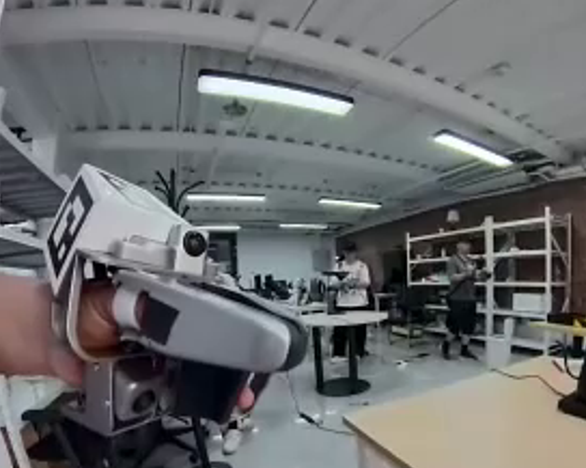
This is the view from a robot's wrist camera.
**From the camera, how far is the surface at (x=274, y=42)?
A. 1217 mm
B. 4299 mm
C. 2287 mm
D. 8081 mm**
C

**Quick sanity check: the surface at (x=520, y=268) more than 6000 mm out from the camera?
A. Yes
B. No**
B

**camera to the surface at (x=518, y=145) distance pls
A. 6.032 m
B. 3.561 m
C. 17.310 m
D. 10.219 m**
B

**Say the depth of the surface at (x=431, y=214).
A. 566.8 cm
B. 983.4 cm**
A

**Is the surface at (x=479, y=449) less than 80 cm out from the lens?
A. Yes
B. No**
A

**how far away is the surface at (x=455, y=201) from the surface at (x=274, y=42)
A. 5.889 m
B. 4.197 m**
B

